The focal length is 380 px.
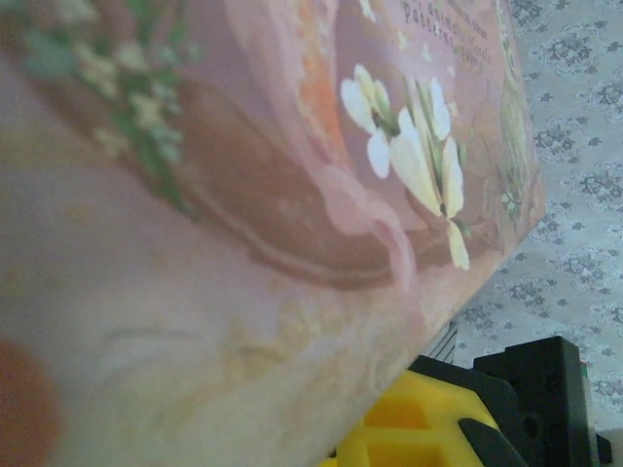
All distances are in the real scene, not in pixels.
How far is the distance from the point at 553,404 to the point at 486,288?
53.9 centimetres

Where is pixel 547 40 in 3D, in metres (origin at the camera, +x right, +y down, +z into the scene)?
(0.314, -0.263, 0.512)

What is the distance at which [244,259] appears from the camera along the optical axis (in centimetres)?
4.8

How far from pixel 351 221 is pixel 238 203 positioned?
0.020 m

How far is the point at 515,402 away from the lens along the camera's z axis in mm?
117

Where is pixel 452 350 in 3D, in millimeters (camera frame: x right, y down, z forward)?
(234, 201, 654)

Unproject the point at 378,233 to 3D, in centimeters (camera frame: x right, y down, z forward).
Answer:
(1.0, 0.0, 6.5)

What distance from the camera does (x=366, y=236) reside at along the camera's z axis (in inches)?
2.46

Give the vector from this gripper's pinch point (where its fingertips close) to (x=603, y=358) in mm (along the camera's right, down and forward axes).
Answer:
(411, 144, 450)

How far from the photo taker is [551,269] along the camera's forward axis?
1.839 ft

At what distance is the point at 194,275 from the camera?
1.69 inches

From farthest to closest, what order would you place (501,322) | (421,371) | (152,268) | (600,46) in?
(501,322), (600,46), (421,371), (152,268)

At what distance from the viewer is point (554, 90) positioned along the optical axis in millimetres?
518

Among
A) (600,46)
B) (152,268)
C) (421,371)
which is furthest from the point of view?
(600,46)

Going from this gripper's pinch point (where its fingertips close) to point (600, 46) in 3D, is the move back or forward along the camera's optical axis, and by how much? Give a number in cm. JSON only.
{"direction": "forward", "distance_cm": 38.9}

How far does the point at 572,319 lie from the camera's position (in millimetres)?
556

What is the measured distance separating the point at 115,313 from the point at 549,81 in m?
0.629

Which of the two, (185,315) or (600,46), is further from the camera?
(600,46)

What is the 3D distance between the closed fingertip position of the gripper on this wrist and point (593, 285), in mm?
590

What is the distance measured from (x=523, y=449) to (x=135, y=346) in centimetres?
12.1

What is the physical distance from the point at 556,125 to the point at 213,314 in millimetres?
612

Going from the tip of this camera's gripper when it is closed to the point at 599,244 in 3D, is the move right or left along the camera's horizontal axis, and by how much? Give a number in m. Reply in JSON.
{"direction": "right", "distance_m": 0.389}

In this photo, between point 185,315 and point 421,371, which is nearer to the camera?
point 185,315

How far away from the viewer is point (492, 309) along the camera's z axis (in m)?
0.621

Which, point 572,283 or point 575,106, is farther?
point 572,283

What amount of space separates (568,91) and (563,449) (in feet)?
1.776

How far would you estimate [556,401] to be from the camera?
121mm
